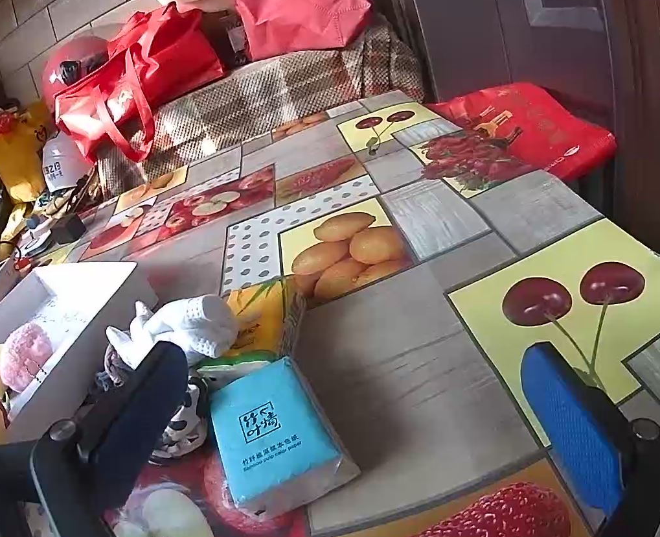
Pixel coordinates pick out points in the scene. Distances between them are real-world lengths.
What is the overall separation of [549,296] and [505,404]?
0.075 m

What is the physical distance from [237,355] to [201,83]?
0.724 m

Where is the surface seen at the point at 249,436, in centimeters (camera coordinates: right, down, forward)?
(-3.6, 7.5, 16.5)

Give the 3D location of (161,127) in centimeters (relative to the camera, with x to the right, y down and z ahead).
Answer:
(-36.4, -29.1, 76.1)

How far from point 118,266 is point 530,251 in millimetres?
345

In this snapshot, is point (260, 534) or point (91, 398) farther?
point (91, 398)

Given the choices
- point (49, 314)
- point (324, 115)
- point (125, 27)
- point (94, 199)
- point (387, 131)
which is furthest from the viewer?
point (94, 199)

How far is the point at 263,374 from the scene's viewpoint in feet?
0.646

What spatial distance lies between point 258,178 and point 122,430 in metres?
0.472

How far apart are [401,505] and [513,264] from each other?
161mm

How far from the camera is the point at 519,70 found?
2.218ft

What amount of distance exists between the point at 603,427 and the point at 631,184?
377 mm

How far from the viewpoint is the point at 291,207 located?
1.352 ft

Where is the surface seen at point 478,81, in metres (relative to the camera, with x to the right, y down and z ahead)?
(0.309, -0.387, 0.729)

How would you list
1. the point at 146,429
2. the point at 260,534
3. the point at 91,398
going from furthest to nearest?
the point at 91,398 > the point at 260,534 > the point at 146,429

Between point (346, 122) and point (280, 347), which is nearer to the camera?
point (280, 347)

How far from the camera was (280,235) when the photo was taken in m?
0.377

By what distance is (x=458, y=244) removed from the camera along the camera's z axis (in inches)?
10.63

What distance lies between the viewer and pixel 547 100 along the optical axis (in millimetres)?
595

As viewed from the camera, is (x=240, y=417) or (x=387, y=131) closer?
(x=240, y=417)

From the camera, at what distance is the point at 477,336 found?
0.204 m

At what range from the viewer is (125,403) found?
0.262ft

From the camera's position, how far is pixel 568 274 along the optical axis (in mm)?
207
